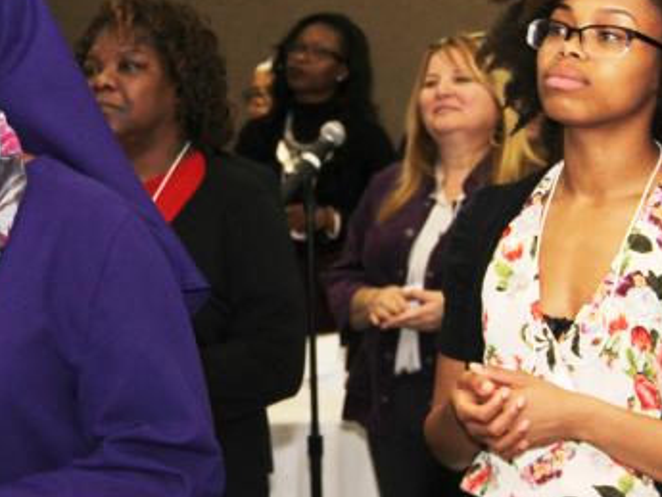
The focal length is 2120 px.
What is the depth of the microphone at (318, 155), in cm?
566.2
